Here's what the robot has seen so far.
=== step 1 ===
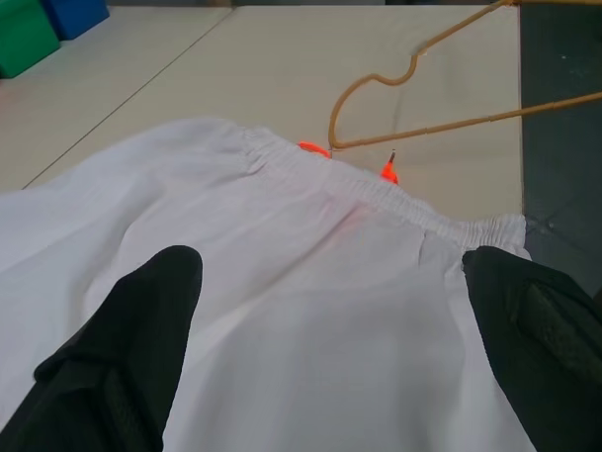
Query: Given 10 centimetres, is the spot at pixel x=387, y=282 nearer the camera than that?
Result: no
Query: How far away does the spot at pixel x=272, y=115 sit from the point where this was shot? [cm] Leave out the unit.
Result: 36.4
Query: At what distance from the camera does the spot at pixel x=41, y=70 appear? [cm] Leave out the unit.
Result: 52.0
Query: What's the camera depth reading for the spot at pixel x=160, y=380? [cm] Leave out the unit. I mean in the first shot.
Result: 7.2
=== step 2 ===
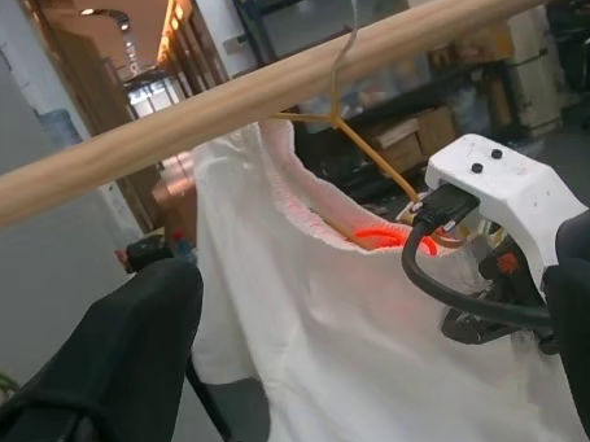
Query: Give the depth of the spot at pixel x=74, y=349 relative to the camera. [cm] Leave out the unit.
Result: 7.0
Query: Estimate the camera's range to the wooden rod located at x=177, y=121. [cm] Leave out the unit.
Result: 30.6
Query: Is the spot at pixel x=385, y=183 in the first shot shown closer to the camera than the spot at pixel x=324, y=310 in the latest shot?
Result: yes
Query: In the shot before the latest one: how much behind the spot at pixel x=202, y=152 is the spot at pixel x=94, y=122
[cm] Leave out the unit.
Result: 10.3
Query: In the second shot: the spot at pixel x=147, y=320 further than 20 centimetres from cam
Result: no
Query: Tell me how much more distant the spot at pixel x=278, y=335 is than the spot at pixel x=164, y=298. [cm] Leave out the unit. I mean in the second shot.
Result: 31.0
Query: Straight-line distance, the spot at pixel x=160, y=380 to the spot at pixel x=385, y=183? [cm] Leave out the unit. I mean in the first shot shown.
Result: 22.2
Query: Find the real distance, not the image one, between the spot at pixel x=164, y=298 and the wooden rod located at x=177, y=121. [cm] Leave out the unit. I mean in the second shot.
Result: 23.7
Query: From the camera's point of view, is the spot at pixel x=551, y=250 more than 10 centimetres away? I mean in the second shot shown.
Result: yes
